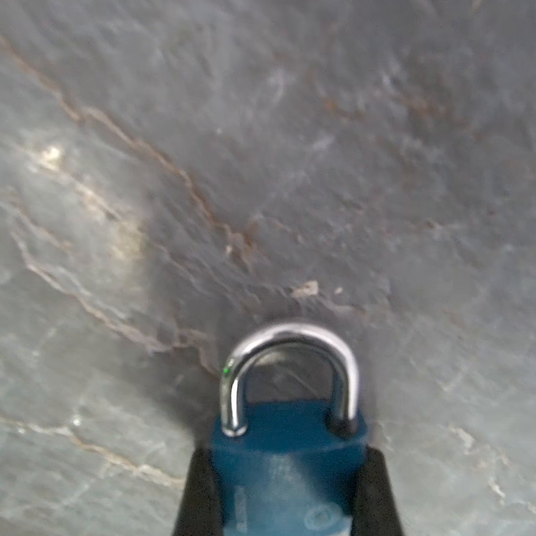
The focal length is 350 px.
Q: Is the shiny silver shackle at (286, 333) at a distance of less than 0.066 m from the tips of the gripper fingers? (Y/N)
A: Y
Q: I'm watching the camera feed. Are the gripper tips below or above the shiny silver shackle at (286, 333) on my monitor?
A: below
